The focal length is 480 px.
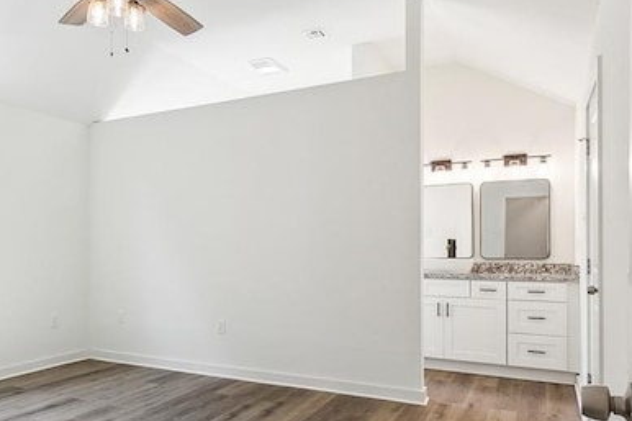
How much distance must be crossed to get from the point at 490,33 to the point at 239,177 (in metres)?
2.43

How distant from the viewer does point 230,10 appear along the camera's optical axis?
3.91 metres

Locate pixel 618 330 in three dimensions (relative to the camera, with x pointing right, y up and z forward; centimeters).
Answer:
(130, -53, 218)

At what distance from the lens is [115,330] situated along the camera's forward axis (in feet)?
16.6

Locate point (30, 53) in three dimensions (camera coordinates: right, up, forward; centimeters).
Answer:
(-248, 135, 409)

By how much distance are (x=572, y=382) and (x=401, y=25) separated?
344cm

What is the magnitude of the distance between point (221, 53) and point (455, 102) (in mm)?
2600

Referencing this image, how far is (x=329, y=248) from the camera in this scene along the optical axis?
13.7 ft

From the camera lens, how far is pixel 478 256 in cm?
540

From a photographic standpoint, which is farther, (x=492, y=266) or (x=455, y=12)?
(x=492, y=266)

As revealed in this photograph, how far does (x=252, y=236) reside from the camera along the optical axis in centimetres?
448

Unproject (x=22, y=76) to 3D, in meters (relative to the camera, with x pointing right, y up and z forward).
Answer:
(-2.68, 1.21, 4.27)

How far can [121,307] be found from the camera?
5.05m

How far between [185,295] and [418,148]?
2633mm

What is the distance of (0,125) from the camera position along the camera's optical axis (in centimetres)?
443

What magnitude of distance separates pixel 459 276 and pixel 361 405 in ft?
5.66

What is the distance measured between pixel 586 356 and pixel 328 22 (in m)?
3.20

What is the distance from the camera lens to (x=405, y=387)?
3781 mm

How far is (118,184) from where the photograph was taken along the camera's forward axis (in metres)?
5.19

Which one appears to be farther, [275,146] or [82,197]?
[82,197]
